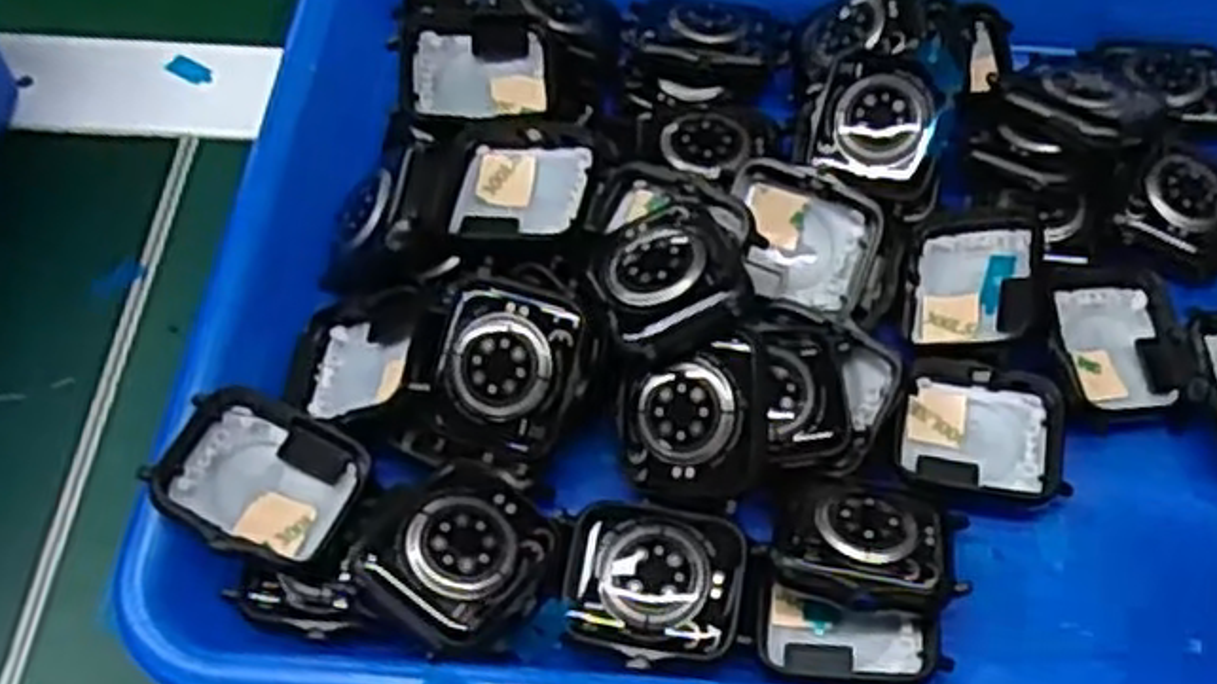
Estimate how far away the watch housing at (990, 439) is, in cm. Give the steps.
Endpoints: (897, 430), (1063, 430)
True size ≈ 4.2 cm
Size in pixels = 1063 − 897 = 166 px
Focal length ≈ 1220 px
Distance from the camera = focal length × true size / size in pixels = 1220 × 4.2 / 166 = 30.9 cm
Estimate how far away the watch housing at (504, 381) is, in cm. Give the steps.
Endpoints: (533, 287), (492, 448)
True size ≈ 4.0 cm
Size in pixels = √((533 − 492)² + (448 − 287)²) = 166 px
Distance from the camera = focal length × true size / size in pixels = 1220 × 4.0 / 166 = 29.4 cm
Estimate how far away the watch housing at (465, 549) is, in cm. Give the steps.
Endpoints: (380, 504), (529, 615)
True size ≈ 4.2 cm
Size in pixels = √((529 − 380)² + (615 − 504)²) = 186 px
Distance from the camera = focal length × true size / size in pixels = 1220 × 4.2 / 186 = 27.5 cm
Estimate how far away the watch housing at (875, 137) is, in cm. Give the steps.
Endpoints: (810, 129), (939, 129)
True size ≈ 3.5 cm
Size in pixels = 939 − 810 = 129 px
Distance from the camera = focal length × true size / size in pixels = 1220 × 3.5 / 129 = 33.1 cm
